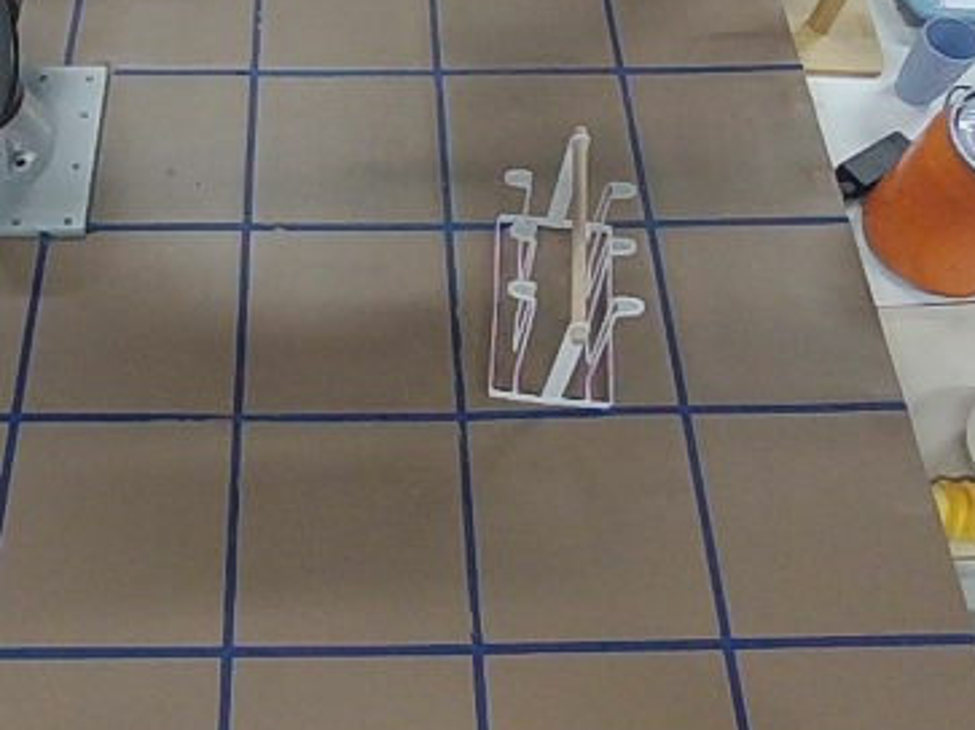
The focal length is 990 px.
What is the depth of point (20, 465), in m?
1.03
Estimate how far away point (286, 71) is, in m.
1.30
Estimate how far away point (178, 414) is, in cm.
106.3
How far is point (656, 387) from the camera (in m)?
1.08
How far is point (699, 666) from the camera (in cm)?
93.2
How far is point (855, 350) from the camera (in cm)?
108.9
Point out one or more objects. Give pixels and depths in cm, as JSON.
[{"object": "wooden mug tree stand", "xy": [842, 33], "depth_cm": 140.6}, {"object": "white wire cup rack", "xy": [554, 309], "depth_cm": 111.8}, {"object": "black power adapter", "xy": [855, 175], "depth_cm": 125.4}, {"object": "blue-grey cup on desk", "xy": [946, 49], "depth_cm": 130.1}]
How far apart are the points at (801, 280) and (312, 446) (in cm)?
59.4
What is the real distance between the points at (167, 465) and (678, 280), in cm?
61.0
